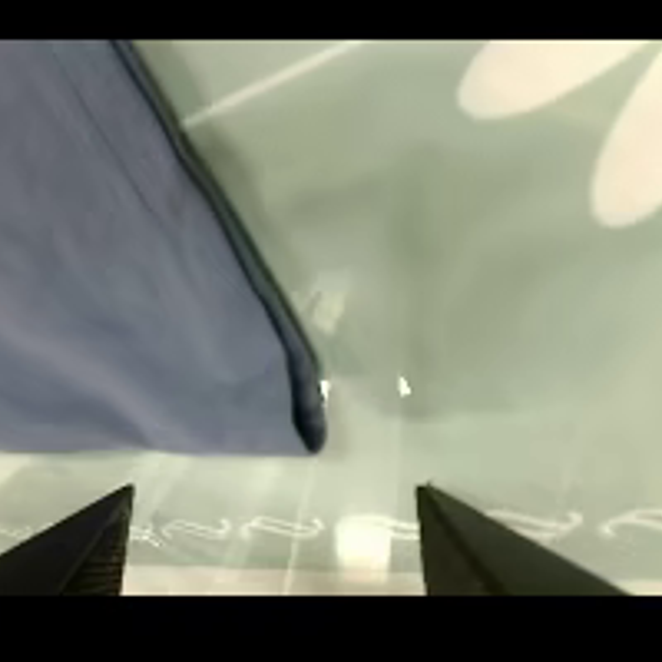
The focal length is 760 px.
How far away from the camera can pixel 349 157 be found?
0.538 feet

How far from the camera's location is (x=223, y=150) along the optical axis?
17.4cm

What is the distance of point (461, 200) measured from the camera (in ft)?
0.529

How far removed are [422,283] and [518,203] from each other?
3.0cm

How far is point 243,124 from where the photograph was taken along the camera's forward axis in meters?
0.168

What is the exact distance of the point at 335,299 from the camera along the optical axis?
0.190 m

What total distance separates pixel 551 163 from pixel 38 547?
125mm

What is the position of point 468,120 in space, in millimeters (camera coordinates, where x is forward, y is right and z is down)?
(151, 26, -40)

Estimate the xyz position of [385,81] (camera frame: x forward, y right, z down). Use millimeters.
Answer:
(151, 10, -49)

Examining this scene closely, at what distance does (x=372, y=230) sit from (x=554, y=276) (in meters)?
0.040

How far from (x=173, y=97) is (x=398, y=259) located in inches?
2.47

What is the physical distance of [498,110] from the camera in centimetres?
14.7

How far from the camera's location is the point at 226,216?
18.5 cm

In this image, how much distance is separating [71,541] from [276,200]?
8.8 centimetres

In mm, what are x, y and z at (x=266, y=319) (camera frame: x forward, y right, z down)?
(202, -17, -3)

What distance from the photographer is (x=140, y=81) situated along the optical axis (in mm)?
169

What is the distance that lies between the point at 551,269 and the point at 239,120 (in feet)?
0.243

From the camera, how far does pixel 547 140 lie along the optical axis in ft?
0.484
